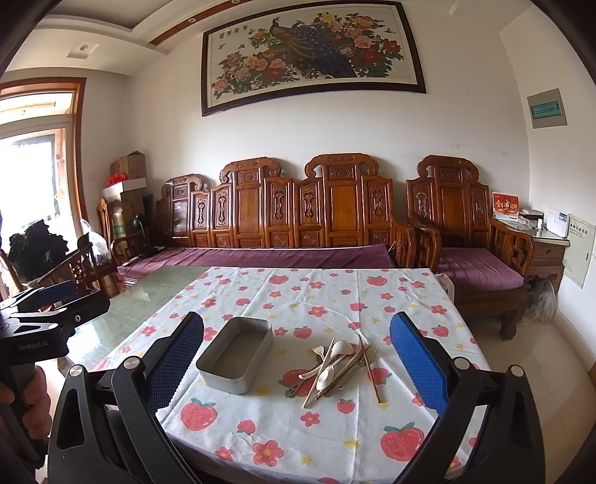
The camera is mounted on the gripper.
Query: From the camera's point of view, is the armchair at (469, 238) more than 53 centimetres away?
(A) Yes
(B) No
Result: (A) Yes
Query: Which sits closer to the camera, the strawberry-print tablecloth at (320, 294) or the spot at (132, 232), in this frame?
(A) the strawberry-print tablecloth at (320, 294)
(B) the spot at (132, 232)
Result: (A) the strawberry-print tablecloth at (320, 294)
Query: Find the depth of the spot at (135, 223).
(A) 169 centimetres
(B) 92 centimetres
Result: (A) 169 centimetres
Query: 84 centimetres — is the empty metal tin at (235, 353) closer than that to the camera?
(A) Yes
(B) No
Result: (A) Yes
